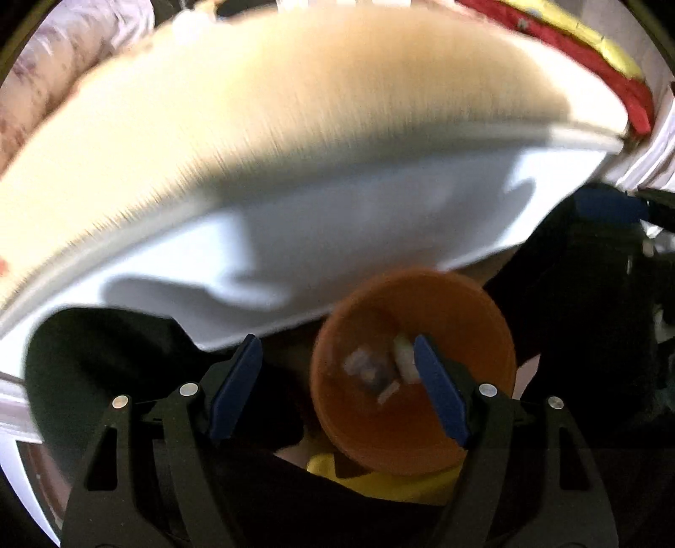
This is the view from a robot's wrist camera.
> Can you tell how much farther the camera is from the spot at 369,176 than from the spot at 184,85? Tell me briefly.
About 11.3 cm.
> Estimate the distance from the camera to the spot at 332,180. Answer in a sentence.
It's 17.6 cm away.
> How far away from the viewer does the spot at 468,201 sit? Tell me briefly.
Approximately 27.5 cm.
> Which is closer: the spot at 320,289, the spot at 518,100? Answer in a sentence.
The spot at 518,100 is in front.
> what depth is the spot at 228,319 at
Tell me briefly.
Estimated at 36.1 cm.
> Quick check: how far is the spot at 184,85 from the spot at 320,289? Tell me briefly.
Looks like 32.2 cm.
